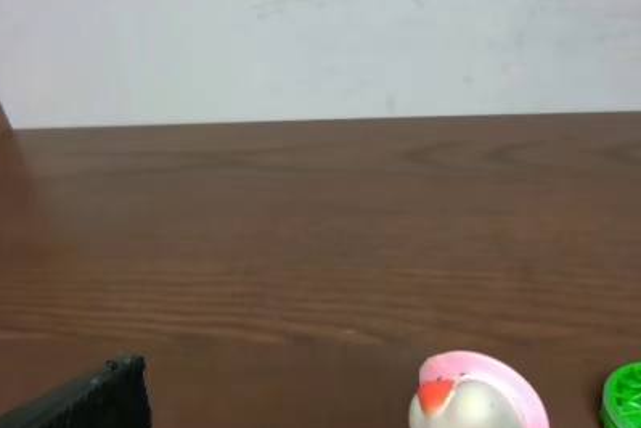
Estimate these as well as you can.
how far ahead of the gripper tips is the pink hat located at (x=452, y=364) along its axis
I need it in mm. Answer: About 116 mm along the axis.
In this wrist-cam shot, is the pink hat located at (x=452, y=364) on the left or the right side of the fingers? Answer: The pink hat located at (x=452, y=364)? right.
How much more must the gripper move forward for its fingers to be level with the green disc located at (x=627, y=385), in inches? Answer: About 4.8 in.
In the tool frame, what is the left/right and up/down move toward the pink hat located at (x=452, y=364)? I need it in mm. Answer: It's 30 mm to the right and 106 mm down.
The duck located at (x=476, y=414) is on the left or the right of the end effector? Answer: I'm going with right.
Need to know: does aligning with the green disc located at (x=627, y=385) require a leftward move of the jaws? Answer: nope
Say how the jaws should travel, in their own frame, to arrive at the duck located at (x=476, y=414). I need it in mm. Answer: In the end effector's frame, the offset from the fingertips to the duck located at (x=476, y=414) is 38 mm to the right, 112 mm down and 92 mm forward.
